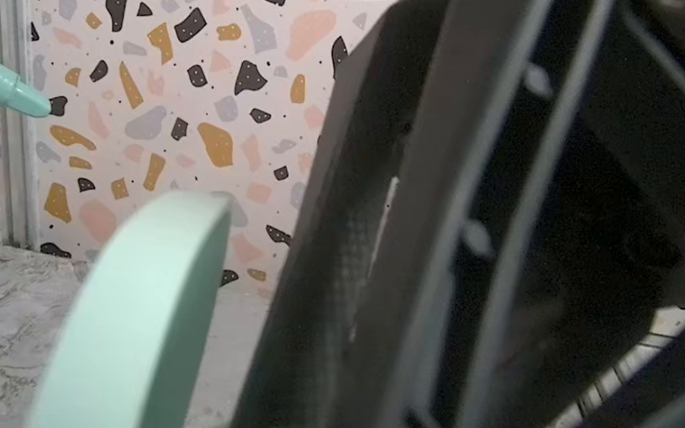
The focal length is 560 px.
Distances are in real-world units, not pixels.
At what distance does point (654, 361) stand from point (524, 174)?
25 millimetres

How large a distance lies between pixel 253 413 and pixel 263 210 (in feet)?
2.258

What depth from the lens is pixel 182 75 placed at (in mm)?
700

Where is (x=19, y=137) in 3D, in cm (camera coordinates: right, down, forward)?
(-43.7, -9.7, 72.5)

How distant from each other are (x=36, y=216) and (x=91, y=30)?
0.870 feet

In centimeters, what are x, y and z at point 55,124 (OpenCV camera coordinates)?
(-39.6, -11.4, 73.8)

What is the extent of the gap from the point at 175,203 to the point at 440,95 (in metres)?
0.033

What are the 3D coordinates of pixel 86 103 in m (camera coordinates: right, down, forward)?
(-0.346, -0.138, 0.724)

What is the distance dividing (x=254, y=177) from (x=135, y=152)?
166 mm

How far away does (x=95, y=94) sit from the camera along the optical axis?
2.357 ft

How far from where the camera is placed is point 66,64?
708 mm

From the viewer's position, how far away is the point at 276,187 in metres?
0.733

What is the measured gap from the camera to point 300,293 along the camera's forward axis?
2.76 inches

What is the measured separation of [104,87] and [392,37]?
0.714 meters

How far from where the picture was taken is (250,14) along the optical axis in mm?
668

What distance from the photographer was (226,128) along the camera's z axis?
28.18 inches

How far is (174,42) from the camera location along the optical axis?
0.687m

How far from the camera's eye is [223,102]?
0.705 metres
